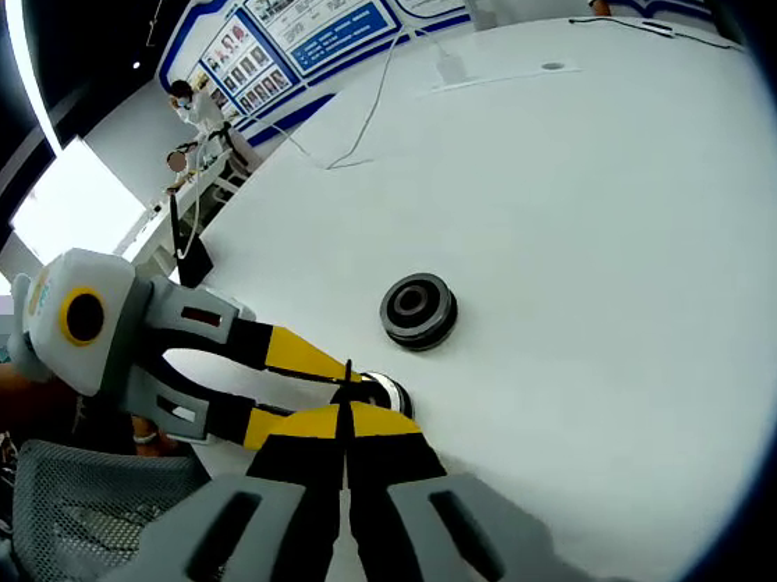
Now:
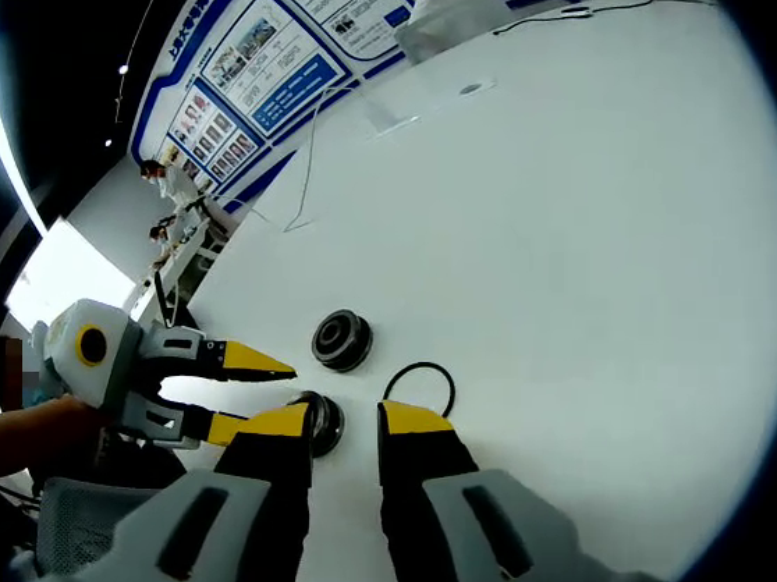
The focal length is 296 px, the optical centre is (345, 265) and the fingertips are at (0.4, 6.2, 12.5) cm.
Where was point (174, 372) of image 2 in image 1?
[191, 345]
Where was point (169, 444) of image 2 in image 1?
[188, 441]
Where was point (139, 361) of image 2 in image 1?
[147, 330]
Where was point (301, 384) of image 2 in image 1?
[366, 363]
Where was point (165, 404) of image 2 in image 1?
[183, 389]
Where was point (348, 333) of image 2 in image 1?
[437, 305]
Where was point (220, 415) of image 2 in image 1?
[258, 409]
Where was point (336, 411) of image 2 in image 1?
[408, 399]
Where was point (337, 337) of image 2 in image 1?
[423, 308]
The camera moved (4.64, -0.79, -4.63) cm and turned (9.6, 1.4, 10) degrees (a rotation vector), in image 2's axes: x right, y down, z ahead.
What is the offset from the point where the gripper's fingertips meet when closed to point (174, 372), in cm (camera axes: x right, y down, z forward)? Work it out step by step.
Same point in image 1: (191, 345)
Lens distortion: too large to triangulate
Depth by eye ≈ 17.7 cm
Right of the camera ≈ -12.3 cm
Down from the camera ≈ 7.7 cm
Offset = (right, down, depth) − fingertips = (-12.3, 7.7, 17.7) − (0.4, 6.2, 12.5) = (-12.7, 1.5, 5.2) cm
If I closed now, would that point be between the fingertips? no
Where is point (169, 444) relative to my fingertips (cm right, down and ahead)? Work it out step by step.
Same point in image 1: (188, 441)
Lens distortion: too large to triangulate
Depth by eye ≈ 14.0 cm
Right of the camera ≈ -11.4 cm
Down from the camera ≈ 11.6 cm
Offset = (right, down, depth) − fingertips = (-11.4, 11.6, 14.0) − (0.4, 6.2, 12.5) = (-11.8, 5.4, 1.5) cm
If I closed now, would that point be between the fingertips? no
